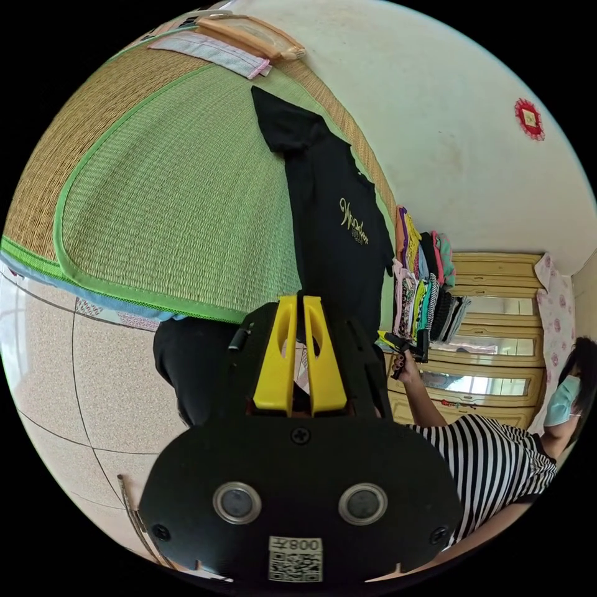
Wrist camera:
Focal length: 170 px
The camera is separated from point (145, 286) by 5.5 inches.
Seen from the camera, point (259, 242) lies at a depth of 9.8 inches.
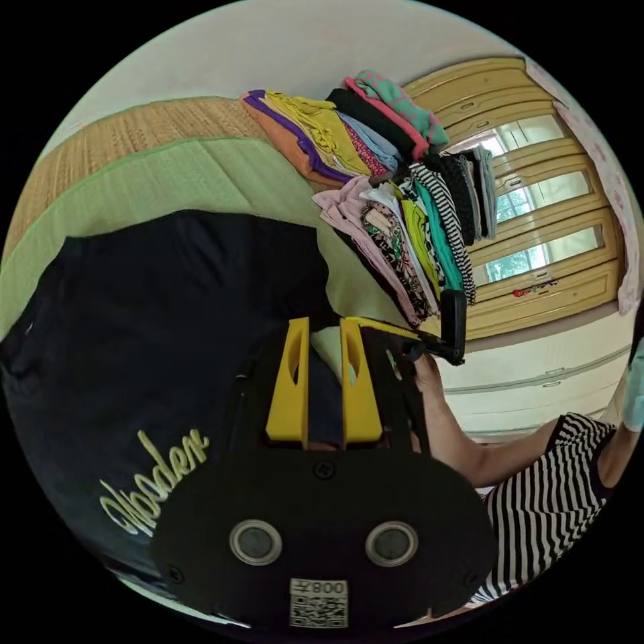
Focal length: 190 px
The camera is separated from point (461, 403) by 60.7 inches.
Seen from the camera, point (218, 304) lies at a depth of 8.5 inches.
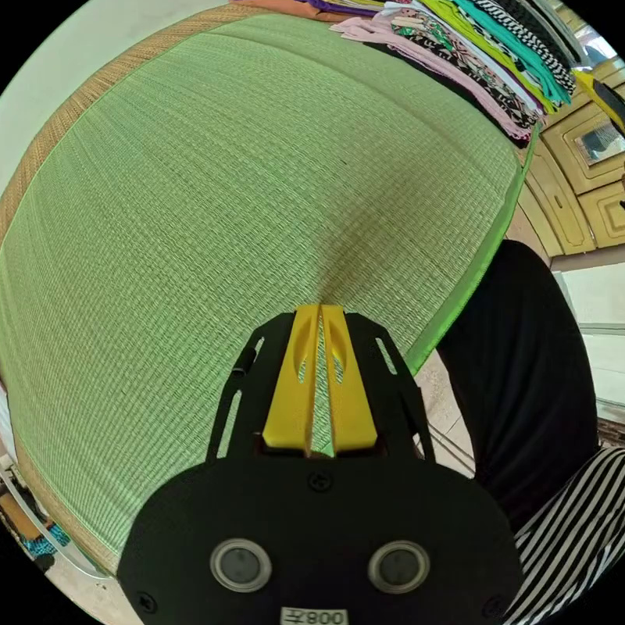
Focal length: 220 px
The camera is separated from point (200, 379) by 7.9 inches.
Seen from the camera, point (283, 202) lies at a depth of 8.3 inches.
